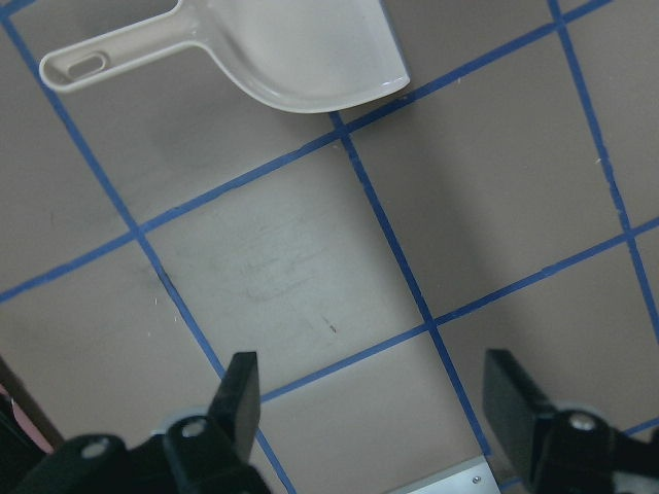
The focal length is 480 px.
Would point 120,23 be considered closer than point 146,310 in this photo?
Yes

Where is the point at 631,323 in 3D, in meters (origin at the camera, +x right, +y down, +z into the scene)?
(0.342, 0.091, 0.558)

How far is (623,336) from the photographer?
0.562 metres

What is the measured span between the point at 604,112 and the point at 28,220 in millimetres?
605

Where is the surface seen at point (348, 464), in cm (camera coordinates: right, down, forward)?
(1.3, 26.8, 58.8)

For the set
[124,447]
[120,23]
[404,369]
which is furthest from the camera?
[404,369]

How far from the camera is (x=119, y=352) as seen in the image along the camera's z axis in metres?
0.536

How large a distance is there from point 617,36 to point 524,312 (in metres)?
0.301

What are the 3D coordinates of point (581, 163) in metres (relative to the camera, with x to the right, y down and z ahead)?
(0.257, -0.087, 0.508)

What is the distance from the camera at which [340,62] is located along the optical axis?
0.469 m

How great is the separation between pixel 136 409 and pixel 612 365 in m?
0.561

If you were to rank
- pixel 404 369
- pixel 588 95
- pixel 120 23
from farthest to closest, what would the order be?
pixel 404 369 > pixel 588 95 > pixel 120 23

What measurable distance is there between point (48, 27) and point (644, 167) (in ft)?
2.015

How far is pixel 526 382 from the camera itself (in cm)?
12.2

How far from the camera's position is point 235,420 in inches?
4.34

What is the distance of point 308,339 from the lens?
0.543m

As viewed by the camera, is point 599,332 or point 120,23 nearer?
point 120,23

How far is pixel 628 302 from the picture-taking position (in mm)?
551

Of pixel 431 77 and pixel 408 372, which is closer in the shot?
pixel 431 77

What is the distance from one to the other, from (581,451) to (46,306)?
21.93 inches

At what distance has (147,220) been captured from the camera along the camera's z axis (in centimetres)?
50.0

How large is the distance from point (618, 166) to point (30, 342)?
2.180 feet

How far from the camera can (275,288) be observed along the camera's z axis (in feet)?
1.726
